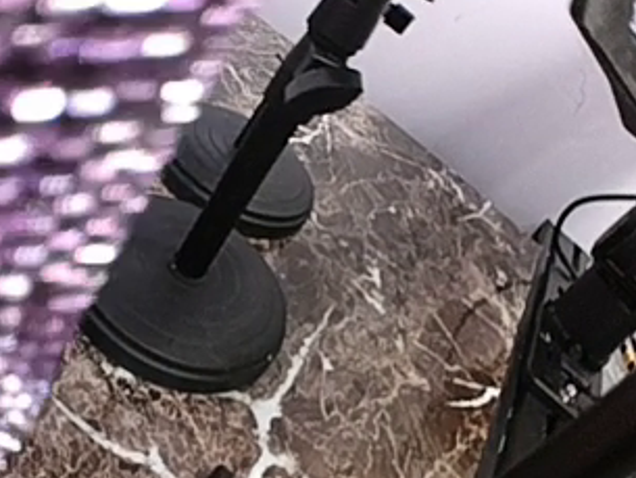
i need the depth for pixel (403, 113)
Depth: 0.756 m.
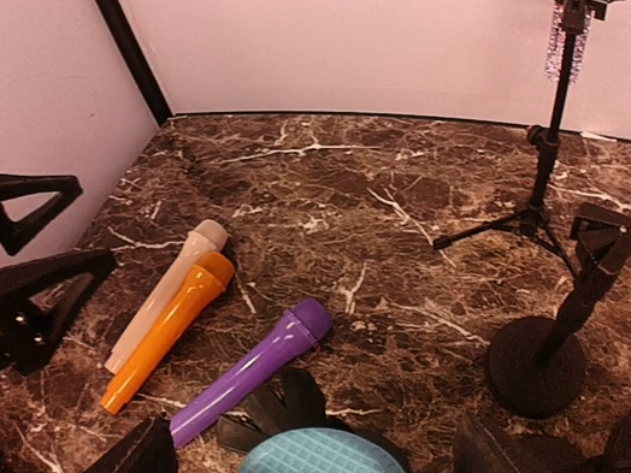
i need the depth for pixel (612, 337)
Depth: 0.361 m.
